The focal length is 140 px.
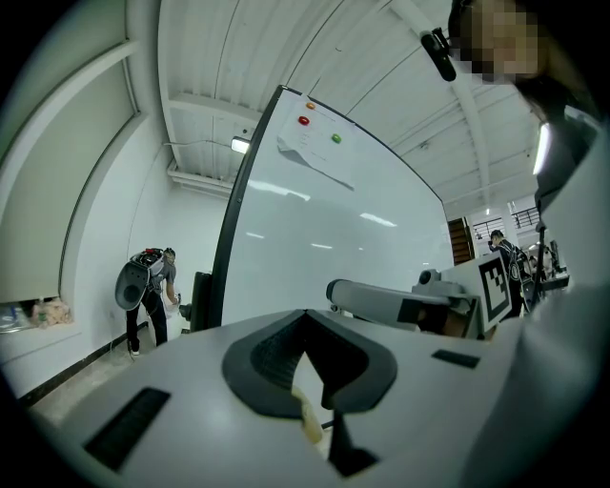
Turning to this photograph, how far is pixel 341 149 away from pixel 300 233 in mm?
300

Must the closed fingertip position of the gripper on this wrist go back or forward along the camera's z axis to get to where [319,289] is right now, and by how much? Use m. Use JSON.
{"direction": "forward", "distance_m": 0.146}

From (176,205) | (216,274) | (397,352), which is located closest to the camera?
(397,352)

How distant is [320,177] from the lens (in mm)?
307

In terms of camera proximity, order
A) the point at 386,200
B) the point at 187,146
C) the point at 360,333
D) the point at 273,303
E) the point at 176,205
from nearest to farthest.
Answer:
the point at 360,333 → the point at 273,303 → the point at 386,200 → the point at 187,146 → the point at 176,205

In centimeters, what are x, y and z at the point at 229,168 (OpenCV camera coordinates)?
(-133.9, -131.5, 218.7)

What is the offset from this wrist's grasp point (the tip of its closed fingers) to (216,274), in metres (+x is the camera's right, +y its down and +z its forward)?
(-0.132, -0.009, 0.070)

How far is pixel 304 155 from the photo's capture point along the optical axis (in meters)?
0.300

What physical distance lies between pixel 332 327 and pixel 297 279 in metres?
0.166

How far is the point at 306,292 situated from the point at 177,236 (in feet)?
9.956

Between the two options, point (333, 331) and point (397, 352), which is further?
point (333, 331)

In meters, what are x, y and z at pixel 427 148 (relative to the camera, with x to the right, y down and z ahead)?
(1.696, -1.324, 1.425)

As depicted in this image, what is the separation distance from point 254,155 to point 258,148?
0.080 ft

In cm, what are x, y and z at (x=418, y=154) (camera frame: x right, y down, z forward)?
(164.8, -128.7, 157.9)

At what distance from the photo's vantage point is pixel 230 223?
0.205m

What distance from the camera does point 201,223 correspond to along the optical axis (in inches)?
94.36

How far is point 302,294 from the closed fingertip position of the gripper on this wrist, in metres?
0.135

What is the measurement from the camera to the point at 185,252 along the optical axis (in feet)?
7.159

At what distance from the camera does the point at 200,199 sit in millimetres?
2437

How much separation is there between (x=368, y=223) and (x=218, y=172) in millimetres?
2884

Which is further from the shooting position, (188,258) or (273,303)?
(188,258)

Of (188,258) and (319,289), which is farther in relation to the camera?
(188,258)

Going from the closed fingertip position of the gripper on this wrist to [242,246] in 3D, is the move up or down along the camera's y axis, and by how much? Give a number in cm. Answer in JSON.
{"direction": "up", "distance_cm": 4.8}

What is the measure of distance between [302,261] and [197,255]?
2852 mm

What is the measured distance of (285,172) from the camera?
0.269 meters

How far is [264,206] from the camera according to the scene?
0.238 metres

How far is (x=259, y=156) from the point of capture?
25.0 cm
